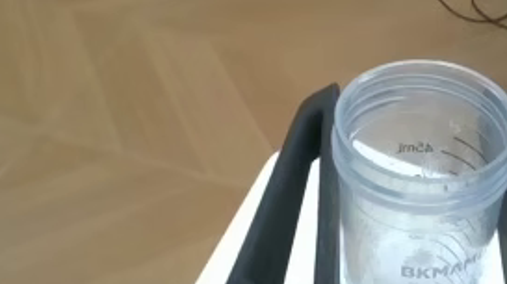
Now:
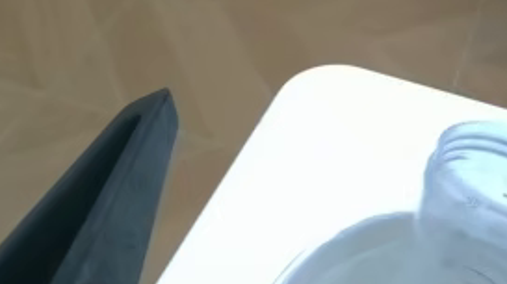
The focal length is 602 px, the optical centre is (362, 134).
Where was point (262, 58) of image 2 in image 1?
[250, 93]
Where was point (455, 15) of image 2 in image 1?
[434, 50]
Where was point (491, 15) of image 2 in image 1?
[467, 50]
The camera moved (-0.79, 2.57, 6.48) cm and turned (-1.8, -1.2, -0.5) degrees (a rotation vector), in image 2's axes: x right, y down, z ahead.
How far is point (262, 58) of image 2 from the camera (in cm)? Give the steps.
In image 1: (250, 93)
Lens distortion: small
Without the rotation = (250, 93) rotated by (1.8, 1.2, 0.5) degrees = (263, 73)
Shift in y = 73 - 58 = 15 px
Pixels from centre = 73 - 134 = -61 px
Depth = (focal length * move down - pixels from centre * move ahead) / shift = (602 * 2.57 - (-61) * 6.48) / 15 = (1547.14 - (-395.28)) / 15 = 1942.42 / 15 = 129.5 cm
